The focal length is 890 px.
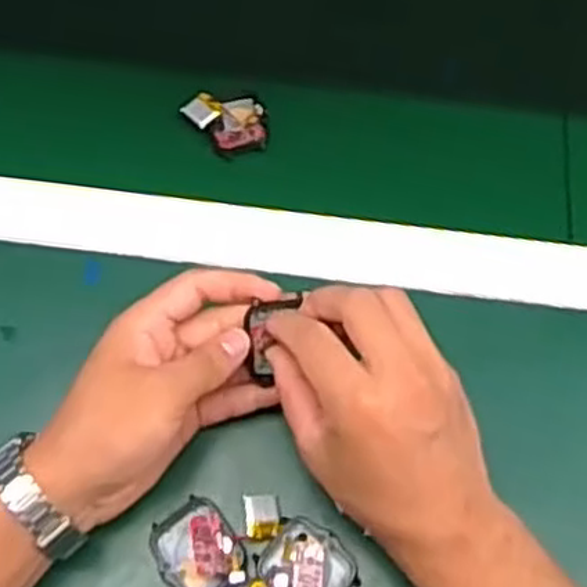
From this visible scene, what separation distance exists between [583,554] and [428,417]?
5.59 inches

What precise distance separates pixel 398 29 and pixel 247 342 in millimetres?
670

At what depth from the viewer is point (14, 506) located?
41.1 cm

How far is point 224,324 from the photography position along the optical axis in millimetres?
459

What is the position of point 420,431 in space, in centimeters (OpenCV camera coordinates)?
(5.6, 5.9, 39.7)

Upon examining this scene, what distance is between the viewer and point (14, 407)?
0.502 metres

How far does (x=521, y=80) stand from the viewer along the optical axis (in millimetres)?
1027

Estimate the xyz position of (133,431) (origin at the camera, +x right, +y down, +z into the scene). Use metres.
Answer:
(-0.072, 0.061, 0.414)

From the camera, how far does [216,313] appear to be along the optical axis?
0.460 metres

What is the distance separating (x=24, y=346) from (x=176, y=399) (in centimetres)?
12.5

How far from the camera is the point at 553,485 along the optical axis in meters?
0.490

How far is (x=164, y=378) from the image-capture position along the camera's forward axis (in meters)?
0.424

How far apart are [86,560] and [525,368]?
0.255 meters

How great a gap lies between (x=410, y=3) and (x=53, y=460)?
753mm

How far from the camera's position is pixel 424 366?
1.315ft

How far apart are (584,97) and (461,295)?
1.948 ft

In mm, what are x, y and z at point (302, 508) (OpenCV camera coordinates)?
(5, 108, 471)

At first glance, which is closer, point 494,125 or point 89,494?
point 89,494

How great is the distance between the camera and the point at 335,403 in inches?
15.58

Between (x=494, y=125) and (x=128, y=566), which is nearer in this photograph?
(x=128, y=566)
